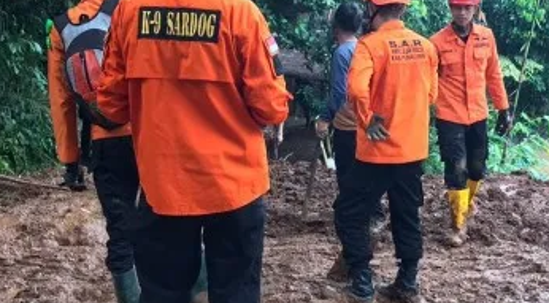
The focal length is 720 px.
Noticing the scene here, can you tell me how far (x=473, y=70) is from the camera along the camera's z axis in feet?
17.5

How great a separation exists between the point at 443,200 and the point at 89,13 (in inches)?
174

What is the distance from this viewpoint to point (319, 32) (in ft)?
32.7

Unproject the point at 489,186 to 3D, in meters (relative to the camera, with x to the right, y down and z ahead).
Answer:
(2.15, 0.35, 7.10)

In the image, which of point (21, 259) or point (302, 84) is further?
point (302, 84)

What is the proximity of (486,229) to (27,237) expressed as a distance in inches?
138

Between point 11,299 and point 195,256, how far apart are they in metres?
2.14

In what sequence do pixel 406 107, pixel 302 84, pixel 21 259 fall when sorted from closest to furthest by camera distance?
pixel 406 107
pixel 21 259
pixel 302 84

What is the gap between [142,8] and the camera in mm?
2319

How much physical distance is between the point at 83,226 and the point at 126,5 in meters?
3.40

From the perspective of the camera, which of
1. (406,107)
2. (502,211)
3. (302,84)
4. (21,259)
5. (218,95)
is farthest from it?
(302,84)

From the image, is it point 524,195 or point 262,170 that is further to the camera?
point 524,195

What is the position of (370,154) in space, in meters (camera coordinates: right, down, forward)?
(0.54, 0.02, 4.00)

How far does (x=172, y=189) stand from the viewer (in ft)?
7.63

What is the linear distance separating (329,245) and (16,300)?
7.56 ft

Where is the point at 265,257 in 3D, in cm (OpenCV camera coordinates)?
(-6, 76, 513)

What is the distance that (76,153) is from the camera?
3300mm

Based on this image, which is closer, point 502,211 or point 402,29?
point 402,29

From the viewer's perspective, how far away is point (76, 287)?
4.35 m

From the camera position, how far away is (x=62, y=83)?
3.19 m

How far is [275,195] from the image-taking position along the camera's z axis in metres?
7.06

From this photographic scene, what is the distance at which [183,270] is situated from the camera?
2.43m

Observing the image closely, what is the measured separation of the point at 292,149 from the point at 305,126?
485 millimetres
